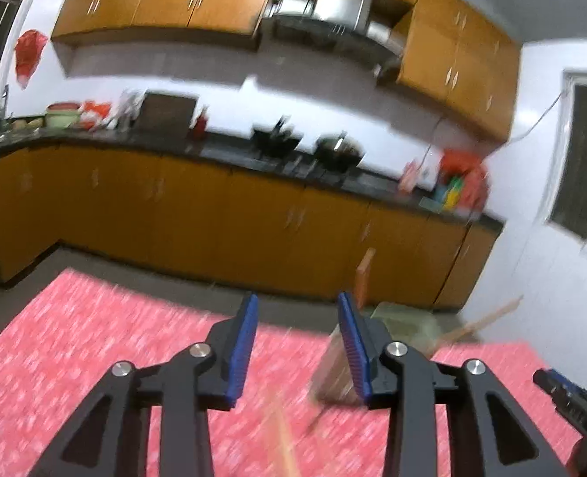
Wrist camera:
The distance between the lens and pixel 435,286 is 6 ft.
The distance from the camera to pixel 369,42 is 4 ft.
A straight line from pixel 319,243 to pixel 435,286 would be 3 ft long.
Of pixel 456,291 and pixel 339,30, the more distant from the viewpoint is pixel 456,291.
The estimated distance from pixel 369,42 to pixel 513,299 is 6 ft.
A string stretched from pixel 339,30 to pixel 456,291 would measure 6 ft.
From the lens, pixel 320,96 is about 5 ft away.
